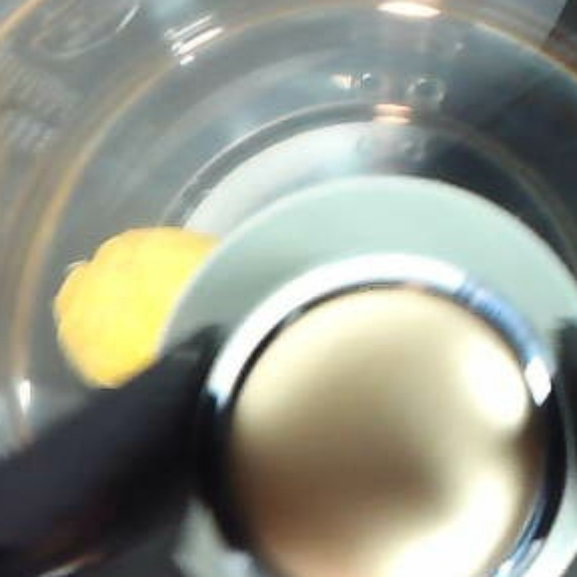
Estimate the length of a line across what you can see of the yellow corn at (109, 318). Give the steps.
True span ~ 3.8 cm
Endpoints: (79, 373), (159, 227)
Apparent span = sqrt((159 - 79)**2 + (373 - 227)**2) = 166 px
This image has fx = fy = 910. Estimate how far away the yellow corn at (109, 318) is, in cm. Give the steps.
Distance from the camera = focal length * true span / apparent span = 910 * 3.8 / 166 = 20.8 cm
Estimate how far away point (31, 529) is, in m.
0.079
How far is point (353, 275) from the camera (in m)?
0.109
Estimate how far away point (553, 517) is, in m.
0.109
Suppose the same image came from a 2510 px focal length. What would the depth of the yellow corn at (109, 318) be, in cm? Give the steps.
Distance from the camera = focal length * true span / apparent span = 2510 * 3.8 / 166 = 57.5 cm
